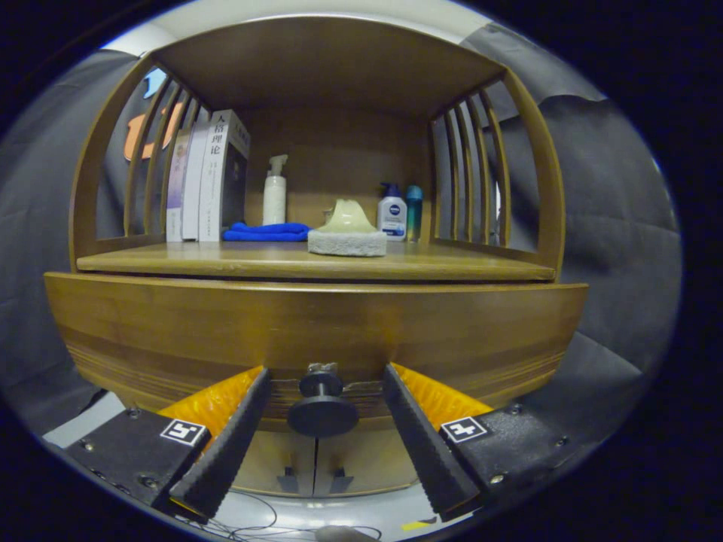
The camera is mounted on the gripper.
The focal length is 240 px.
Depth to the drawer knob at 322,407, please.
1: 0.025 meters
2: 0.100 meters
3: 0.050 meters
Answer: 2
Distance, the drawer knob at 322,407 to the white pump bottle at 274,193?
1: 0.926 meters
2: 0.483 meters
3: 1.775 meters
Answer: 2
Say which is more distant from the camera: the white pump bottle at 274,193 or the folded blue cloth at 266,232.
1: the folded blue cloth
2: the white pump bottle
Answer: 2
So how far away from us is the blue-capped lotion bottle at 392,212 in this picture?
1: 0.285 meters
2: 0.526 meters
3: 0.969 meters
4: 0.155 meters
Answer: 2
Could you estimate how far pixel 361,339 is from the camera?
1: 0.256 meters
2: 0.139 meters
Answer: 2
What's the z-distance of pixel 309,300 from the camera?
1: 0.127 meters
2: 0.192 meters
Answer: 1
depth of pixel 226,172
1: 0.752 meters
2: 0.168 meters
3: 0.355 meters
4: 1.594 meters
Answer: 3
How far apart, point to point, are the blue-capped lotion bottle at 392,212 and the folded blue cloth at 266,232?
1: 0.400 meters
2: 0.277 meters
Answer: 2
